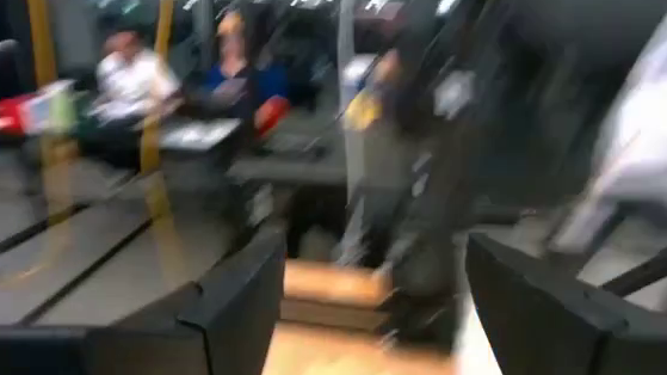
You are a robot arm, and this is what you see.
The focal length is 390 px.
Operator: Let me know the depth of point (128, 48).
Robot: 2.63 m.
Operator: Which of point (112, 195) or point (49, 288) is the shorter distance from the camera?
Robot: Point (49, 288).
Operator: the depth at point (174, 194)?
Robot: 3.32 m.
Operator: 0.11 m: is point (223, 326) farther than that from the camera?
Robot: Nope.
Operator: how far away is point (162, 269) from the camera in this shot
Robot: 2.36 m.
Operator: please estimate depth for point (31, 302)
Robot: 2.02 m.
